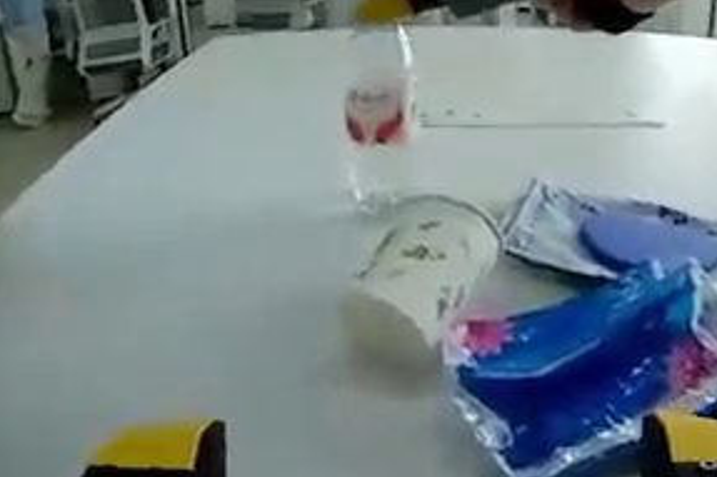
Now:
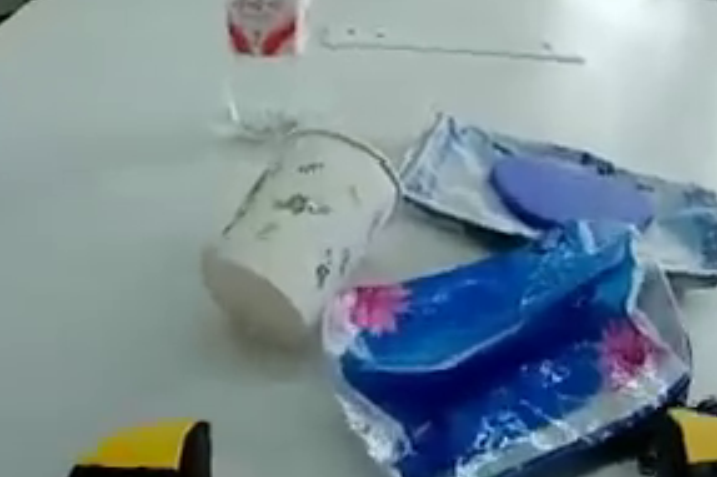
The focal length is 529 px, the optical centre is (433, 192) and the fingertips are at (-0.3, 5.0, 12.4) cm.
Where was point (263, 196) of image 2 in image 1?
[391, 248]
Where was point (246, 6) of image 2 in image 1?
[357, 100]
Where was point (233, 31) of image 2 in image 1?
[350, 123]
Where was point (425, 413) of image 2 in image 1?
[524, 414]
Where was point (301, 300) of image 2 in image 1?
[425, 325]
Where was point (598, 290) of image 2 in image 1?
[667, 313]
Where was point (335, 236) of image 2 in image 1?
[451, 277]
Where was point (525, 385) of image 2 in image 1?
[606, 390]
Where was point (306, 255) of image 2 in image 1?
[428, 291]
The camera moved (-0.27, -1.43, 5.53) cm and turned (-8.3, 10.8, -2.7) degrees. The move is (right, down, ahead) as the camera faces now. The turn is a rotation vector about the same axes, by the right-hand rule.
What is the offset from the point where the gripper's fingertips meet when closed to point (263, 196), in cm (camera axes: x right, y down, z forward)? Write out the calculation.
Same point in image 1: (391, 248)
Lens distortion: small
Corrected for the turn = (391, 248) rotated by (8.3, -10.8, 2.7) degrees = (287, 167)
Parallax in y = 167 - 196 = -29 px
Pixels from centre = 167 - 192 = -25 px
Depth = (focal length × move down - pixels from centre × move ahead) / parallax = (529 × (-1.43) - (-25) × 5.53) / (-29) = (-756.47 - (-138.25)) / (-29) = -618.22 / (-29) = 21.3 cm
Right of the camera ≈ -7.1 cm
Down from the camera ≈ 0.2 cm
From the fingertips = (right, down, depth) - fingertips = (-7.1, 0.2, 21.3) - (-0.3, 5.0, 12.4) = (-6.8, -4.8, 8.9) cm
Between the fingers? no
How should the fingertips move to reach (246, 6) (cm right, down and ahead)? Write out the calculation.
Same point in image 1: (357, 100)
Lens distortion: too large to triangulate
Depth ≈ 29.3 cm
Right of the camera ≈ -11.4 cm
Down from the camera ≈ -11.3 cm
From the fingertips = (right, down, depth) - fingertips = (-11.4, -11.3, 29.3) - (-0.3, 5.0, 12.4) = (-11.1, -16.3, 16.9) cm
Between the fingers? no
